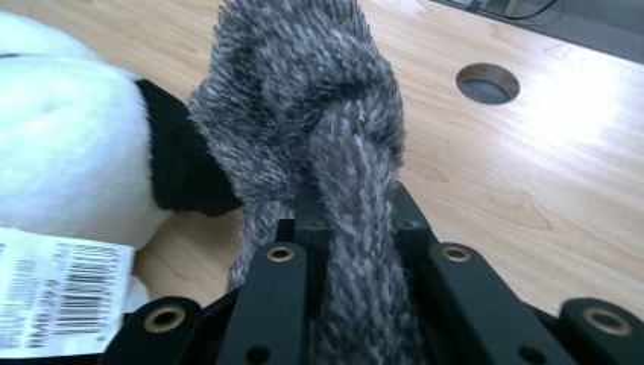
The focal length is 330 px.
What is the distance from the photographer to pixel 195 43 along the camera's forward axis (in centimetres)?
32.8

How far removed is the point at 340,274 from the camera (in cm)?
7.4

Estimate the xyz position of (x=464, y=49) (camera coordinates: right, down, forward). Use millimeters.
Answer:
(128, -119, 295)

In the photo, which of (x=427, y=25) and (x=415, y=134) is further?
(x=427, y=25)

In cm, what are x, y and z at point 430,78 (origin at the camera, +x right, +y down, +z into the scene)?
(9.3, -8.8, 27.9)

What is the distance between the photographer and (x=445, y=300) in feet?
0.203

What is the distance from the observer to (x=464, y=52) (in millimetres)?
293

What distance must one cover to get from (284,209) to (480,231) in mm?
147

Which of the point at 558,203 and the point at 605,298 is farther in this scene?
the point at 558,203

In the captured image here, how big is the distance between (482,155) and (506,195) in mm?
33

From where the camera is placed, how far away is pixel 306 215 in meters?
0.084

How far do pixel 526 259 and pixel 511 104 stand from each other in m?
0.127

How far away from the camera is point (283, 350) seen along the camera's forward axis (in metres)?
0.048

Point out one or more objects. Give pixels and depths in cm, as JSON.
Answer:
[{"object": "grey fuzzy cloth", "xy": [303, 99], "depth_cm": 9.0}]

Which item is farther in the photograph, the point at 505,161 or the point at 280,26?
the point at 505,161

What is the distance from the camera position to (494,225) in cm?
20.7

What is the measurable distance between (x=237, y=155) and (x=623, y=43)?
5.274 ft

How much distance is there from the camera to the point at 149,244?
217 mm
